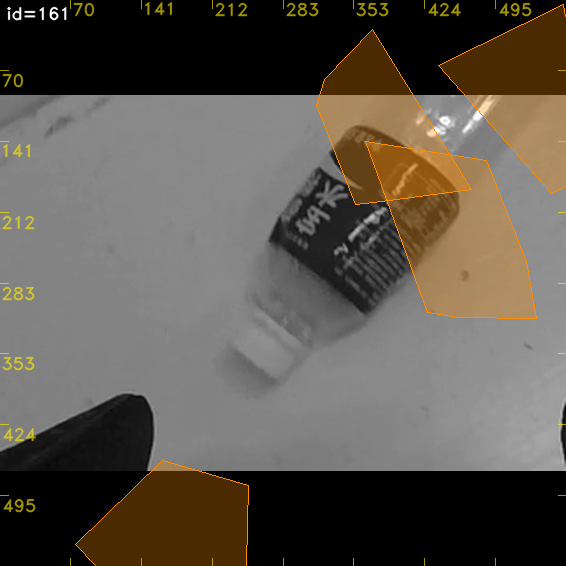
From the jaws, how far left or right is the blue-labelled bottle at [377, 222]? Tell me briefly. From here, 0.4 centimeters to the right.
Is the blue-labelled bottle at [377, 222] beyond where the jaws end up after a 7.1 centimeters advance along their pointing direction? yes
